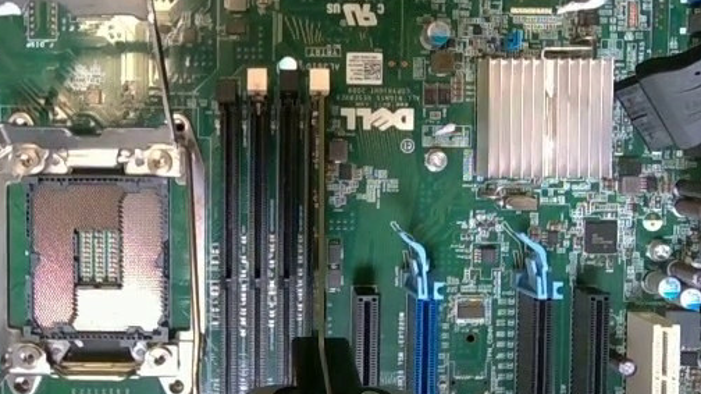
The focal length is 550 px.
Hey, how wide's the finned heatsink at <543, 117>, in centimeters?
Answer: 4.5
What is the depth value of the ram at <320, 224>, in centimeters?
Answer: 19.6
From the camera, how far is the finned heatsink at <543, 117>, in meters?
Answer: 0.189
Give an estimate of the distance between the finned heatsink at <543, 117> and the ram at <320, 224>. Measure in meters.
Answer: 0.086
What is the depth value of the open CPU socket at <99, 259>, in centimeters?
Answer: 19.8
